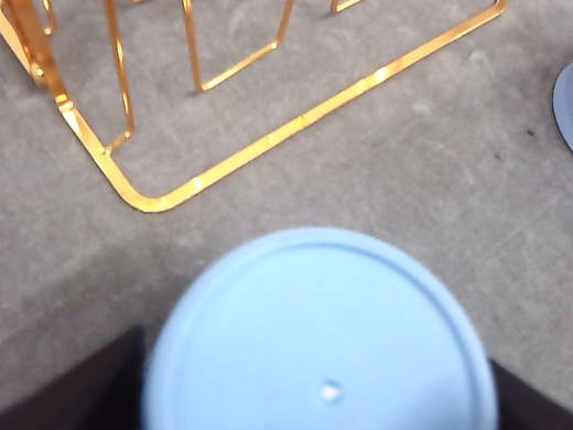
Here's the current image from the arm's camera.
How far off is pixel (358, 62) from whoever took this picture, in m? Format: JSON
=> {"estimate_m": 0.24}
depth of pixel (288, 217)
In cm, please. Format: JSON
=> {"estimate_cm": 21}
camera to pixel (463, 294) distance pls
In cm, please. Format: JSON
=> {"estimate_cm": 21}
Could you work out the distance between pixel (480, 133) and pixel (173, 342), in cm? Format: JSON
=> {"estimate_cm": 20}
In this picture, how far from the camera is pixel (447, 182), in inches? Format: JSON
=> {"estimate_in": 9}
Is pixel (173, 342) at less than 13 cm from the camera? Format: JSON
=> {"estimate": true}
